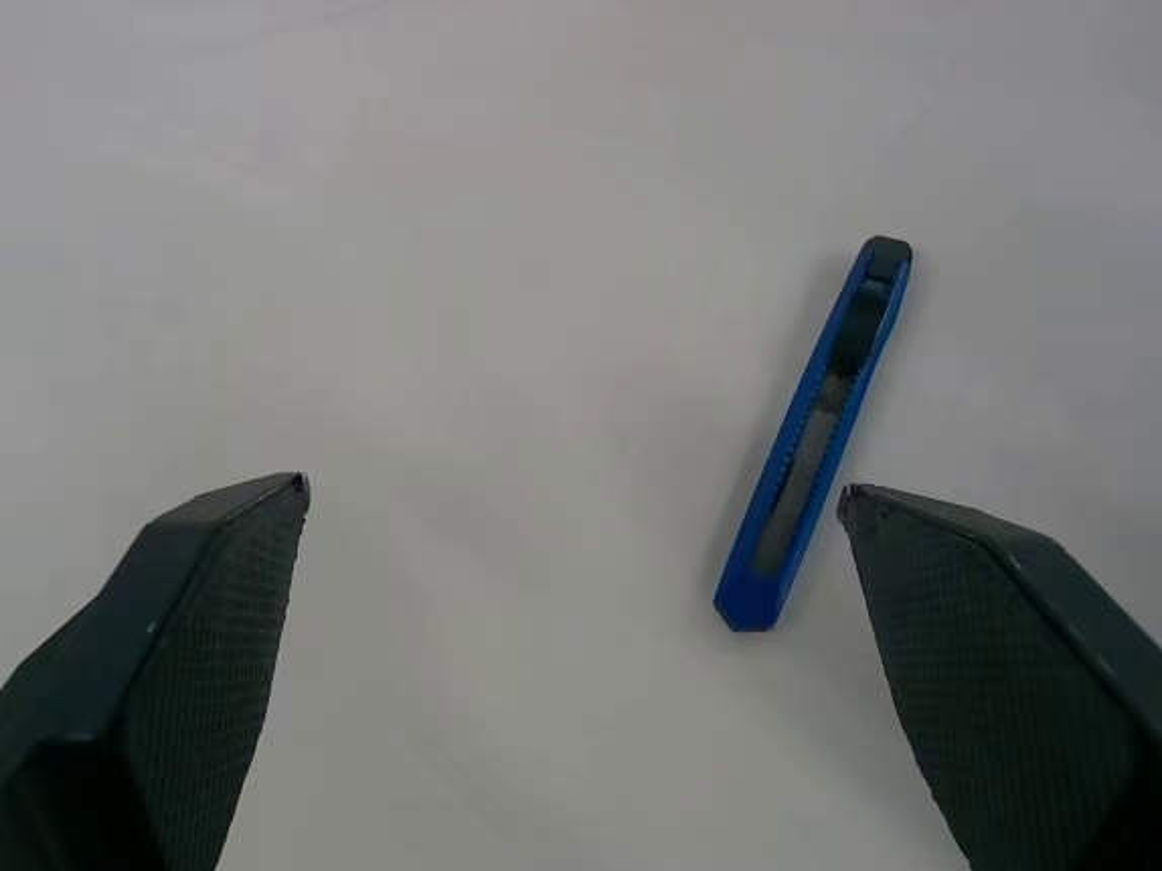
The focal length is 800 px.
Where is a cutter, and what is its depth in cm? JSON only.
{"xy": [816, 438], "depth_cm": 20.1}
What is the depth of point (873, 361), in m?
0.21
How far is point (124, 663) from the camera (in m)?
0.06
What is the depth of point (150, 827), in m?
0.06
